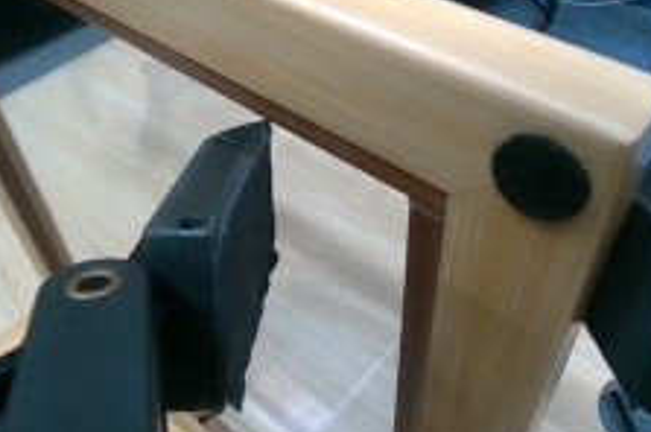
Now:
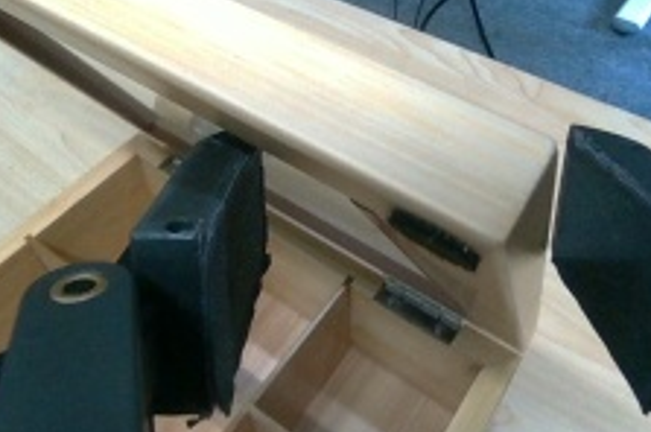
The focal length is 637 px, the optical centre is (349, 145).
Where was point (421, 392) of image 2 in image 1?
out of view
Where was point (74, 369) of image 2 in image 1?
on the gripper
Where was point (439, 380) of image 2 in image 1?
out of view
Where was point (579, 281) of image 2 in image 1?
on the gripper
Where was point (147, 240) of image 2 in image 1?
on the gripper
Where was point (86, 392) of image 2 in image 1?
on the gripper
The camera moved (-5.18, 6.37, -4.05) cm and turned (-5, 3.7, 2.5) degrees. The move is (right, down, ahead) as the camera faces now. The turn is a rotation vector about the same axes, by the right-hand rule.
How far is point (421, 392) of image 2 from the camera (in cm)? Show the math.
Same point in image 1: out of view, so can't triangulate
Estimated depth ≈ 31.6 cm
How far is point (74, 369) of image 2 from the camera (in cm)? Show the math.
Same point in image 1: it moves with the camera, so can't triangulate
Estimated depth ≈ 5.5 cm
